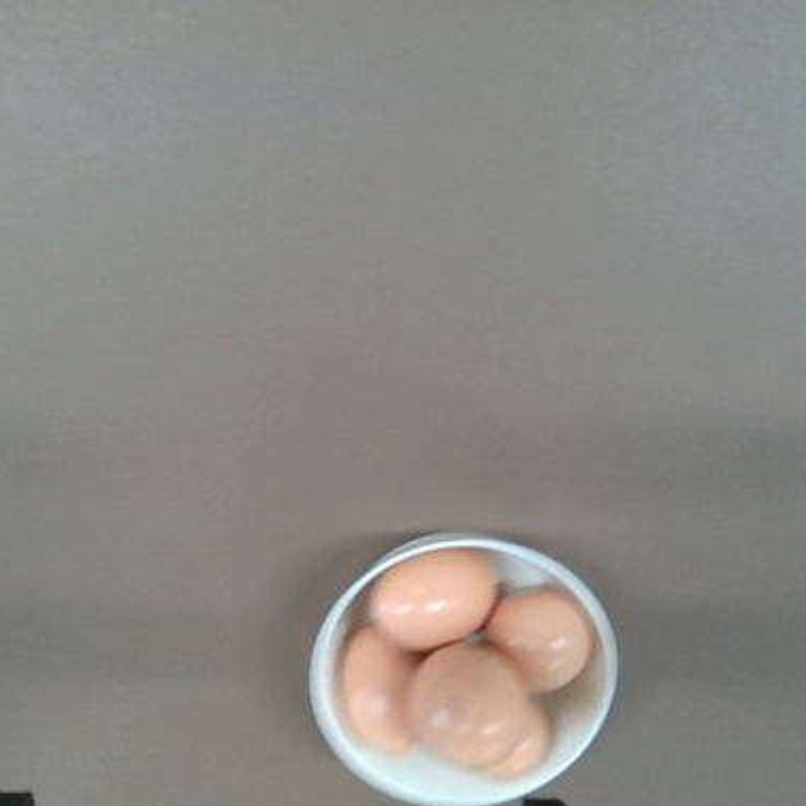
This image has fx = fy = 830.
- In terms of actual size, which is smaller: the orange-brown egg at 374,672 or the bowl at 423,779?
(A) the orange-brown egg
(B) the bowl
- (A)
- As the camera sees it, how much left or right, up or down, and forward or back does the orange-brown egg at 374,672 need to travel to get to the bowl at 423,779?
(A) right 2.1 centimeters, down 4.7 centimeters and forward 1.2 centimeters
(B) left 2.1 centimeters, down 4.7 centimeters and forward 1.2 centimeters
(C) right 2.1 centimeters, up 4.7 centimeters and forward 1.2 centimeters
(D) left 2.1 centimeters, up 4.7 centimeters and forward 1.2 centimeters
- (A)
